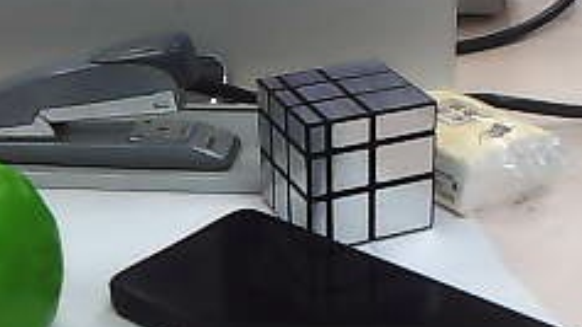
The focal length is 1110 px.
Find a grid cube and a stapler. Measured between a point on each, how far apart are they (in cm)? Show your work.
Grid cube: at (342, 129), depth: about 43.3 cm
Stapler: at (106, 109), depth: about 51.7 cm
Offset in the image plane: about 11.0 cm
Depth offset = 51.7 - 43.3 = 8.4 cm
Total distance = sqrt(offset in the image plane^2 + depth offset^2) = sqrt(11.0^2 + 8.4^2) = 13.8 cm
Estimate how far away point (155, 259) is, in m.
0.429
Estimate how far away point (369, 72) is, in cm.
47.4
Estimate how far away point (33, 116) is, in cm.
52.2
